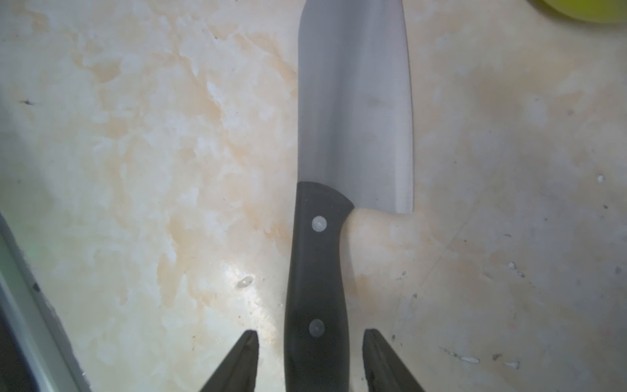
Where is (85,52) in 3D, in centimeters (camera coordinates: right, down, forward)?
(-15.0, -9.3, 14.6)

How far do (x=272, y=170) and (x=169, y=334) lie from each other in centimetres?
10.8

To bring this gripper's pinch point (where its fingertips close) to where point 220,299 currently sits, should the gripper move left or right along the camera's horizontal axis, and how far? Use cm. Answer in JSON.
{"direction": "left", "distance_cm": 5.3}

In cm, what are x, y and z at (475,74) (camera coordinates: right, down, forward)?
(9.5, -6.8, 12.6)

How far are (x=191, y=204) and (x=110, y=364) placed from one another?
10.0cm

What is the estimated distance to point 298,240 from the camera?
115 mm

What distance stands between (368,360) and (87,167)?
19.1 centimetres

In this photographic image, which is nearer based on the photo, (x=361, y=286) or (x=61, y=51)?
(x=361, y=286)

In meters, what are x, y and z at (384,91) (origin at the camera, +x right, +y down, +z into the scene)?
(0.043, -0.060, 0.127)

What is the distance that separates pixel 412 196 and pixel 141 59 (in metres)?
0.188

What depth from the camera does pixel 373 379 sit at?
82 mm

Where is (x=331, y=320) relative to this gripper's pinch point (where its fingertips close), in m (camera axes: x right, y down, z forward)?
(0.010, 0.004, 0.012)

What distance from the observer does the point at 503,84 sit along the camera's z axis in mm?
125

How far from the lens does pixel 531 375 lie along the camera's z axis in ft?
0.369

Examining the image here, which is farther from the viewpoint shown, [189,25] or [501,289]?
[189,25]

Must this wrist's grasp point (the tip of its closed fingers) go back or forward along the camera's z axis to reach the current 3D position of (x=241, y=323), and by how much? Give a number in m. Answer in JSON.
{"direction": "forward", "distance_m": 0.030}

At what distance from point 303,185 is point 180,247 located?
0.082 m

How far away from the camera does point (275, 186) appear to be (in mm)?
130

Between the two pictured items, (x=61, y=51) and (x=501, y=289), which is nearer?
(x=501, y=289)

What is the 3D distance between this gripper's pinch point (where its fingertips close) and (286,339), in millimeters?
22

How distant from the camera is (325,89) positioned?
0.130 metres

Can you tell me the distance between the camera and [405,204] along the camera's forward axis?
4.83 inches

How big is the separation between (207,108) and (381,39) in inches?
4.41

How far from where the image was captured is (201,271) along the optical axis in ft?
0.423

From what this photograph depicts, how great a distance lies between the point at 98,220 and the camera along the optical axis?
13.6 centimetres
